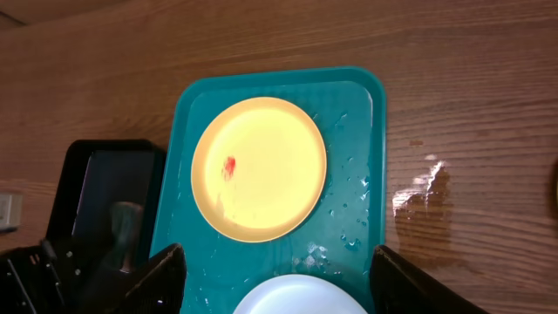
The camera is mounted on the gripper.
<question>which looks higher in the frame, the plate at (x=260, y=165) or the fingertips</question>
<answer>the plate at (x=260, y=165)</answer>
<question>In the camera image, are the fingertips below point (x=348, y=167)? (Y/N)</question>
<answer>Y</answer>
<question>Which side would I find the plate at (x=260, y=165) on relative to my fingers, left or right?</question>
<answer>left</answer>
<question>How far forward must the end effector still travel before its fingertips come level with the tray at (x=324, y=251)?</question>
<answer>17.9 cm</answer>
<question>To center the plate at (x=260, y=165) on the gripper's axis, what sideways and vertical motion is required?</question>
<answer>left 2.3 cm, down 9.6 cm</answer>
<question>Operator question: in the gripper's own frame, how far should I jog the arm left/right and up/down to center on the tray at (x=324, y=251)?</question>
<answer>right 5.4 cm, down 16.4 cm</answer>
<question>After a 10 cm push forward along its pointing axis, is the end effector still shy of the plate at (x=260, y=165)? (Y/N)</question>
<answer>Y</answer>
